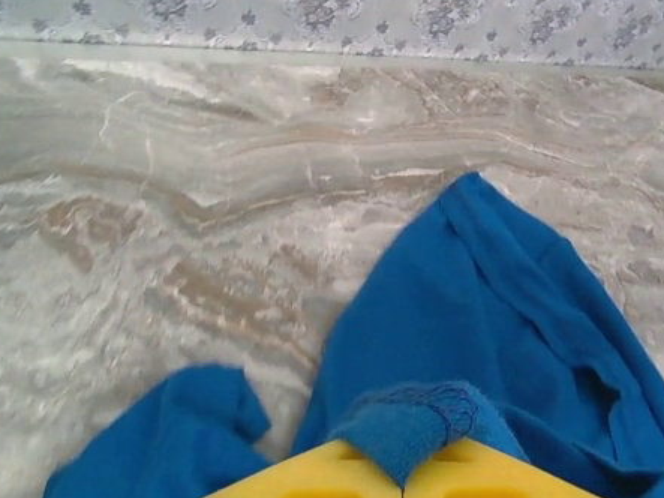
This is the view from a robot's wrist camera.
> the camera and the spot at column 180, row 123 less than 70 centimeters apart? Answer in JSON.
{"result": true}
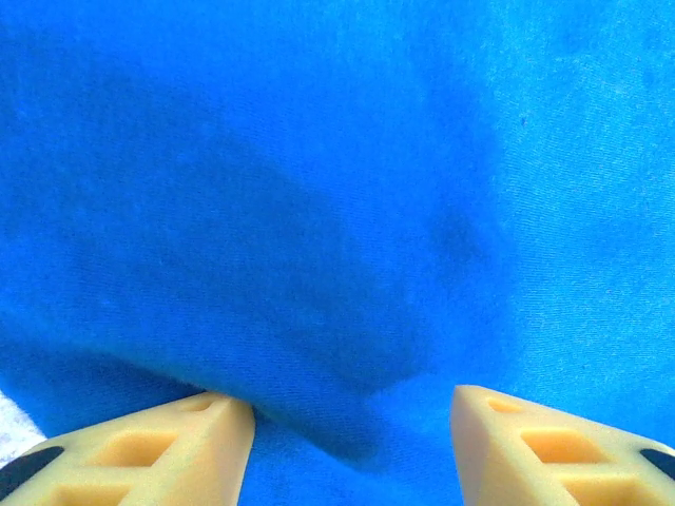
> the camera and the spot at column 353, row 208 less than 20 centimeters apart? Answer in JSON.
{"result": true}
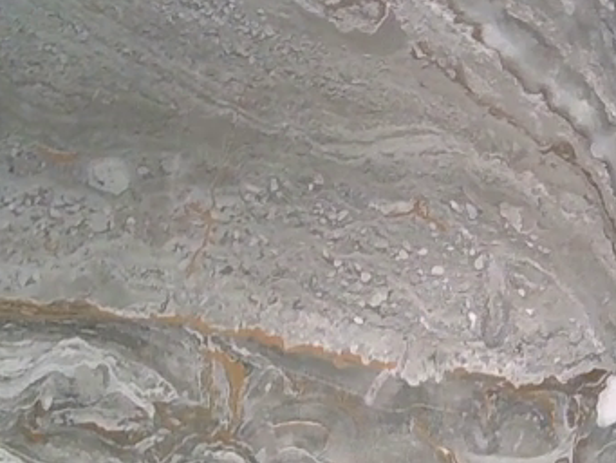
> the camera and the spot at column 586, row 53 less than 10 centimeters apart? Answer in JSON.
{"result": false}
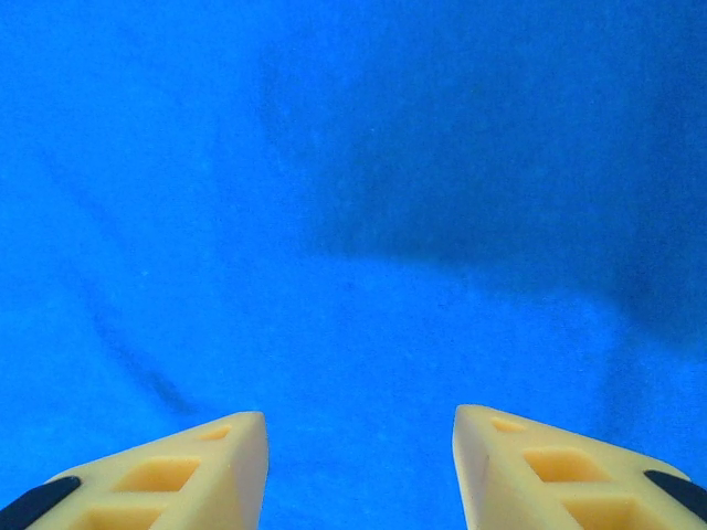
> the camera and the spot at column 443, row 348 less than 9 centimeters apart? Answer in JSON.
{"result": false}
